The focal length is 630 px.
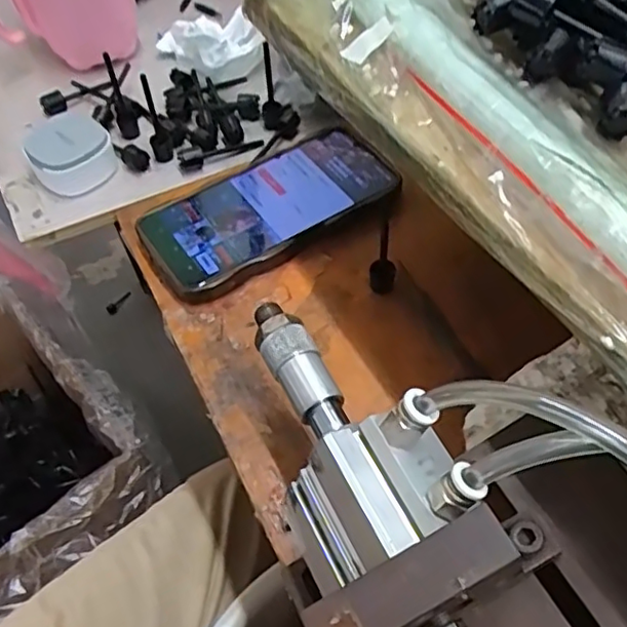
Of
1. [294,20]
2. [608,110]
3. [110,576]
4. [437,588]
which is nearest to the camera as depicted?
[437,588]

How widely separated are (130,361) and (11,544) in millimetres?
770

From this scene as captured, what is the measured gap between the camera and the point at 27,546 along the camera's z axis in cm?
56.2

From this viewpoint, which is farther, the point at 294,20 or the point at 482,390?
the point at 294,20

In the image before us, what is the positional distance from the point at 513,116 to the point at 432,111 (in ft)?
0.121

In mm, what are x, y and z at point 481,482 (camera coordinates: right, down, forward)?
(56, 57, 207)

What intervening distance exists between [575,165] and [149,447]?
502mm

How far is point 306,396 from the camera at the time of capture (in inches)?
10.50

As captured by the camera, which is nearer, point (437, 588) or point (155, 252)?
point (437, 588)

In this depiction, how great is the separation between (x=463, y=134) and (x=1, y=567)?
1.811ft

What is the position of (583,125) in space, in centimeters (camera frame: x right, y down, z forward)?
(10.5, -7.2, 25.5)

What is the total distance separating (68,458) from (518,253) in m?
0.747

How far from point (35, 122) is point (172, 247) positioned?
0.179m

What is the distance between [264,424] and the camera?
338 mm

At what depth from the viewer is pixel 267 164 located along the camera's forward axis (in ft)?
1.456

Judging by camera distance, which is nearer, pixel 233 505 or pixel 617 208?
pixel 617 208

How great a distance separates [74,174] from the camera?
17.43 inches

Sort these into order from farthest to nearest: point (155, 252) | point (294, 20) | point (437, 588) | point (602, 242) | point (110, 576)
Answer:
point (110, 576)
point (155, 252)
point (294, 20)
point (602, 242)
point (437, 588)

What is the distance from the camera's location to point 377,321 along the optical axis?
0.378 m

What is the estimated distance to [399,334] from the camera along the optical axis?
373 mm

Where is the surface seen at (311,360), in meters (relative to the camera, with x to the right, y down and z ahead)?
(-0.001, 0.021, 0.278)

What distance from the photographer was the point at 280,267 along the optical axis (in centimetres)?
40.1

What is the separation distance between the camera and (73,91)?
512mm
